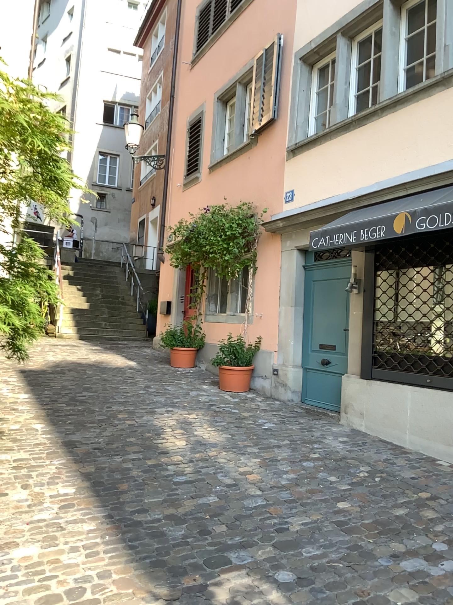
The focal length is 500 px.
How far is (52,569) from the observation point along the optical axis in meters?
2.42

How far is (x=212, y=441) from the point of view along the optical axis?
4.52 meters

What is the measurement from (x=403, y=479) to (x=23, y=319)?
301cm

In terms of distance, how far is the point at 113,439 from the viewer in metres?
4.41

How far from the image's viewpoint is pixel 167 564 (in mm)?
2527

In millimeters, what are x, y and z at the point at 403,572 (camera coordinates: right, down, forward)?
(895, 1377, 2549)

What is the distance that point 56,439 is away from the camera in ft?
14.3

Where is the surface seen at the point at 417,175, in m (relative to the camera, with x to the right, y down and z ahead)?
(1.81, -1.19, 4.76)

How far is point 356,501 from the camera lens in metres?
3.41

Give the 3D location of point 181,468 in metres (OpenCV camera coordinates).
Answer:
(-0.35, 1.28, 3.85)

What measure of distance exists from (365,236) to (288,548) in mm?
2768

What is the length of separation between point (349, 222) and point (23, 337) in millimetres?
3339

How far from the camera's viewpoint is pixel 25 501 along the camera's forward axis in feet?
10.4

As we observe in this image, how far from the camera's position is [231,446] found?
4430 millimetres

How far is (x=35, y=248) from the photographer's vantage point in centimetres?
226

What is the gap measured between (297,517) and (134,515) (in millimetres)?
1001

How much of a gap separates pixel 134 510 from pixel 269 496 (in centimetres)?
91
